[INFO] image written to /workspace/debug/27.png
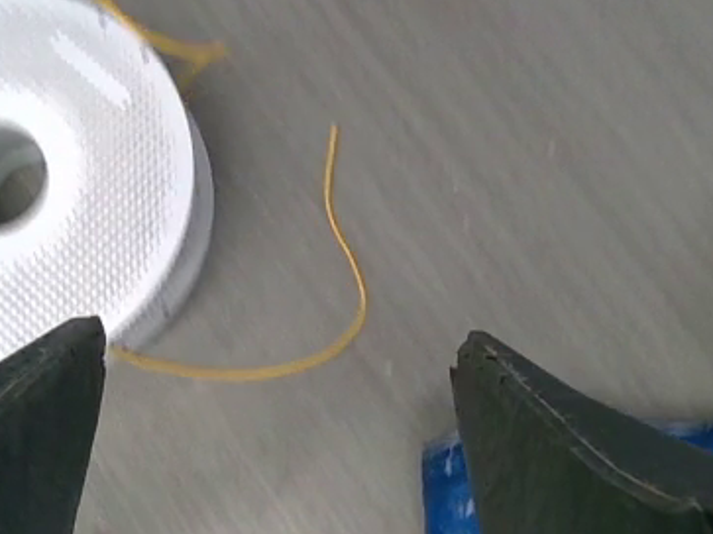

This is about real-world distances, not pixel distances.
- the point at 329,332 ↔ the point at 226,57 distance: 16.9 cm
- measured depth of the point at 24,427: 10.4 cm
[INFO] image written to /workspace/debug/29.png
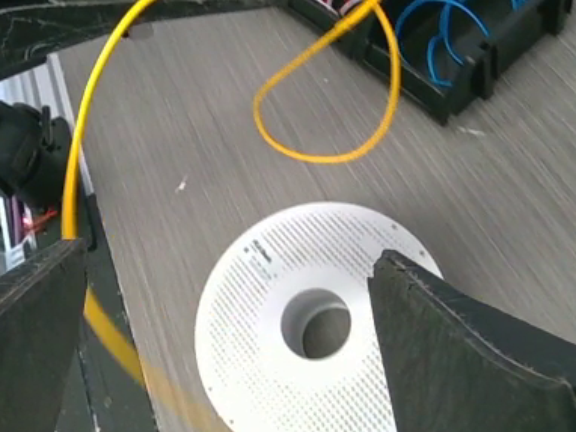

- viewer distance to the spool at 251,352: 46.0 cm
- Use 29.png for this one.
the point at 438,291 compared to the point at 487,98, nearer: the point at 438,291
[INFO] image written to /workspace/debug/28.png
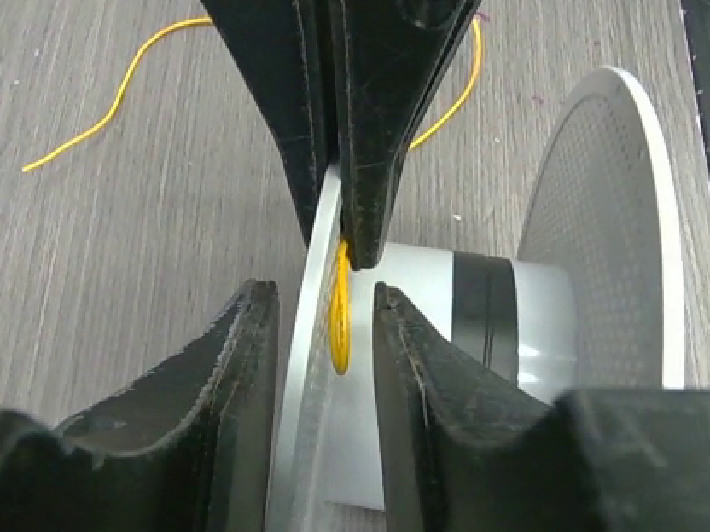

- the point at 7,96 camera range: 36.8 cm
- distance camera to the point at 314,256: 12.8 cm
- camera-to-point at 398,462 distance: 10.0 cm
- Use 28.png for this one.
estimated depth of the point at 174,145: 35.5 cm
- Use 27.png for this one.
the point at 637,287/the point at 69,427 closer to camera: the point at 69,427
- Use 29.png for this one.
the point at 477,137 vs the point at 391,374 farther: the point at 477,137
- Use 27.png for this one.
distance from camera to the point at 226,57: 43.9 cm
